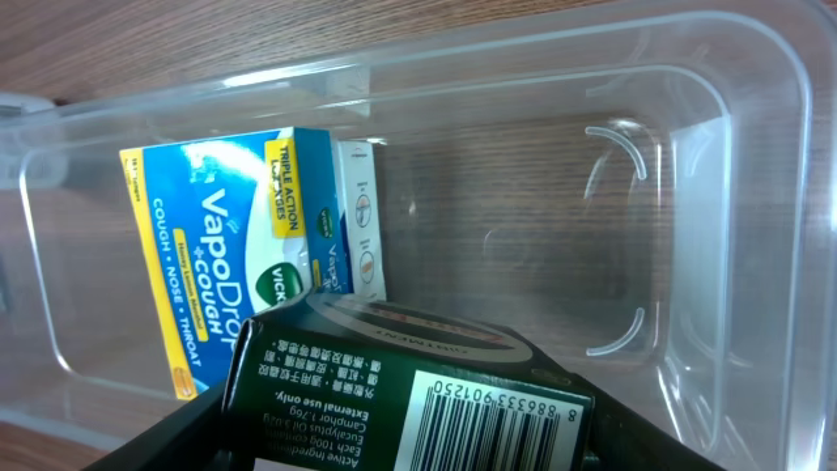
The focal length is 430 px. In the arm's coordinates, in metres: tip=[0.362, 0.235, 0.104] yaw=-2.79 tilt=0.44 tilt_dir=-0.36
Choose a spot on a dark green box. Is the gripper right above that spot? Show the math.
Dark green box: at (375, 385)
Spot straight below the gripper: (413, 389)
Offset right in the picture ≈ 0.000 m
Offset up in the picture ≈ 0.011 m
Picture right, in the arm's axes = (cos(yaw), sin(yaw)) = (cos(-2.79), sin(-2.79)) = (-0.939, -0.344)
Picture up, in the arm's axes = (-sin(yaw), cos(yaw)) = (0.344, -0.939)
Move = offset right * picture right + offset up * picture up = 0.000 * (-0.939, -0.344) + 0.011 * (0.344, -0.939) = (0.004, -0.010) m
Goal = tip + move = (0.362, 0.235) + (0.004, -0.010) = (0.366, 0.225) m
Distance to move = sqrt(0.004^2 + (-0.010)^2) = 0.011 m
Lined up (within 0.02 m)? 0.011 < 0.02, so yes
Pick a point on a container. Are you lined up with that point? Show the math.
Container: at (599, 136)
Spot straight below the gripper: (413, 389)
Offset right in the picture ≈ 0.041 m
Offset up in the picture ≈ 0.064 m
Picture right, in the arm's axes = (cos(yaw), sin(yaw)) = (cos(-2.79), sin(-2.79)) = (-0.939, -0.344)
Picture up, in the arm's axes = (-sin(yaw), cos(yaw)) = (0.344, -0.939)
Move = offset right * picture right + offset up * picture up = 0.041 * (-0.939, -0.344) + 0.064 * (0.344, -0.939) = (-0.016, -0.074) m
Goal = tip + move = (0.362, 0.235) + (-0.016, -0.074) = (0.346, 0.161) m
Distance to move = sqrt((-0.016)^2 + (-0.074)^2) = 0.076 m
Lined up (within 0.02 m)? 0.076 >= 0.02, so no
